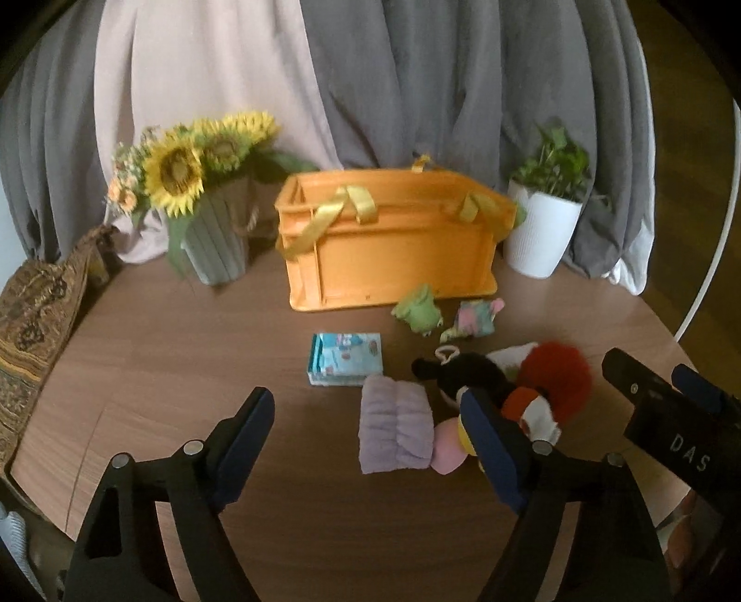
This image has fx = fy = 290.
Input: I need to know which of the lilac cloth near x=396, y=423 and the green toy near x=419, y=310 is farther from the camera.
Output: The green toy
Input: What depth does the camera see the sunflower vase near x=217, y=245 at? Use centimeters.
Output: 37.6 cm
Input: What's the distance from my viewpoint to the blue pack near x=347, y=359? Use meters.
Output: 0.268 m
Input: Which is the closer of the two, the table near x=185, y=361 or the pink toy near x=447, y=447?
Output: The pink toy
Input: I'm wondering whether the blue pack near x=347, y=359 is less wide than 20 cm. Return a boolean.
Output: True
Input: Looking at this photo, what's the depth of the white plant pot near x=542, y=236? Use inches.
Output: 15.3 in
